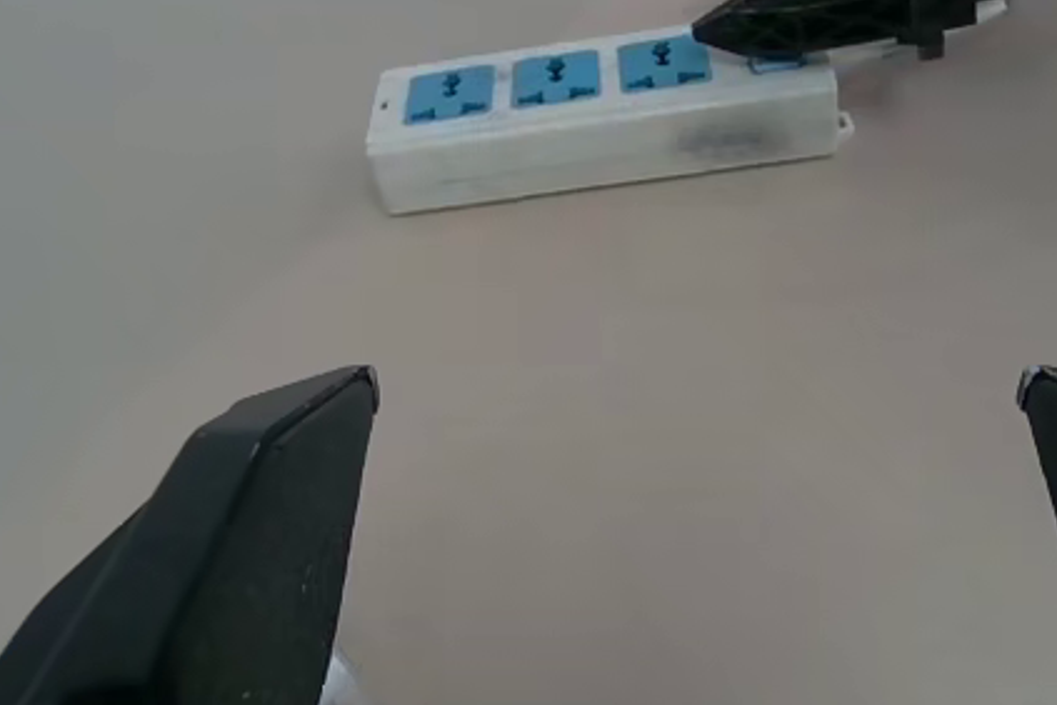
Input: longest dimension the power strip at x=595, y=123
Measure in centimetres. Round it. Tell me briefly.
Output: 17 cm end to end.
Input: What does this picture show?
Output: A white power strip with blue sockets lies on a plain pale surface, with black gripper fingers in the foreground and another black tool-like part reaching over one end of the strip.
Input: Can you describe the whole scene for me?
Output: The view looks down past two dark gripper fingers, spread apart at the left and right edges, onto a plain greyish-beige surface. Toward the top is a white power strip with blue socket panels and a dark smudge on its side. A black pointed part comes in from the upper right and covers part of the strip's right end.
